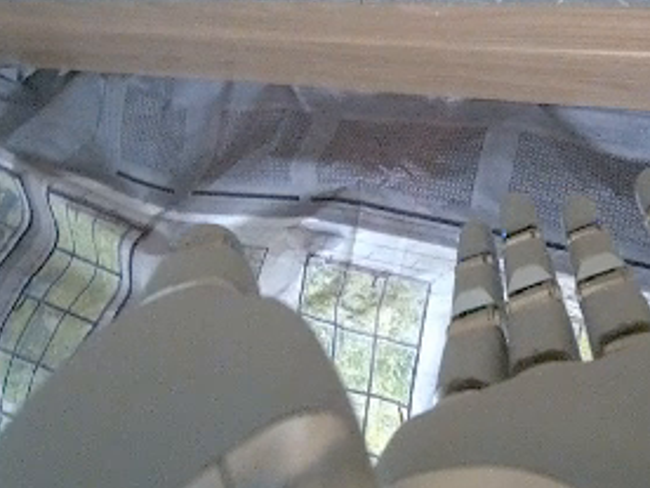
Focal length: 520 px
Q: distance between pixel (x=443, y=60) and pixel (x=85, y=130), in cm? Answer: 63.9 cm
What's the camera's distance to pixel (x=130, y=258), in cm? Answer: 85.8 cm
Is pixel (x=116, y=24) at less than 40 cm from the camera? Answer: No
